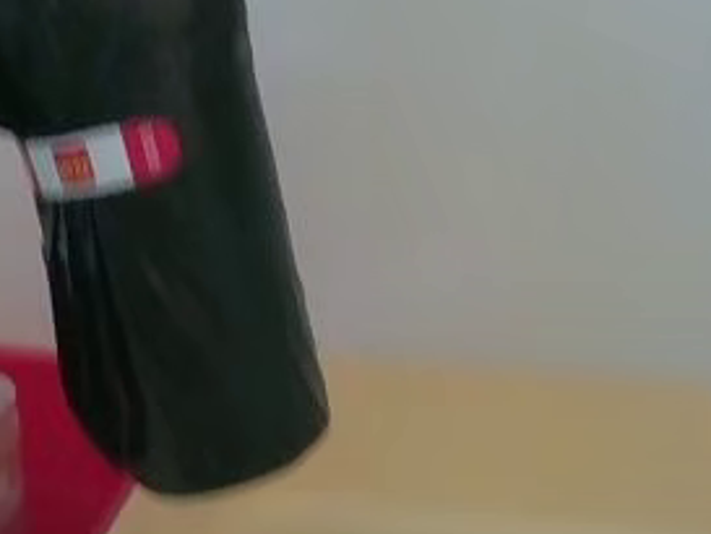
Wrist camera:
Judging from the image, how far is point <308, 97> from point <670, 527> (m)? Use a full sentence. The distance from point <308, 97> to point <670, 527> is 0.235 m.
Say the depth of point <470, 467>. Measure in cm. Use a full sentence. In camera coordinates, point <470, 467> has a depth of 43.2 cm.
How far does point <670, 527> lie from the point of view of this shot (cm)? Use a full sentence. From the viewpoint of this photo, point <670, 527> is 43.0 cm away.
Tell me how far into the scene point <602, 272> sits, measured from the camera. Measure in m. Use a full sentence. The camera sees point <602, 272> at a depth of 0.477 m.
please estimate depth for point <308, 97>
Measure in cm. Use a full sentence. The distance between the lens and point <308, 97> is 46.1 cm.
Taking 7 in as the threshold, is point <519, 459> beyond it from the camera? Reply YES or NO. YES
